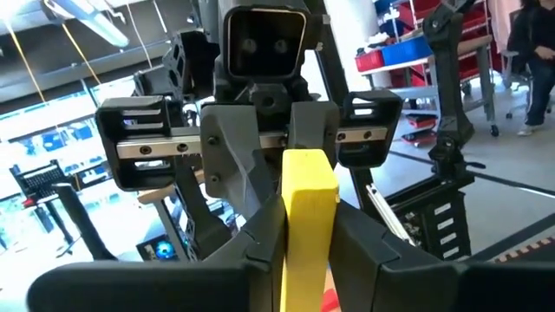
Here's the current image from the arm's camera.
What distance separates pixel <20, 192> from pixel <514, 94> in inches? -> Approximately 223.0 in.
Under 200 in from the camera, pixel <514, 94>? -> yep
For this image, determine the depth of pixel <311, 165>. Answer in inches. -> Its depth is about 3.8 in.
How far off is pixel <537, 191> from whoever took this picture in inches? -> 68.2 in from the camera.
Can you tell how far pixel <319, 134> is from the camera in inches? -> 6.2 in.
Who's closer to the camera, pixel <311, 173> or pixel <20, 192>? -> Pixel <311, 173> sits closer.
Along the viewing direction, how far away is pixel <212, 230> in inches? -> Around 21.9 in.
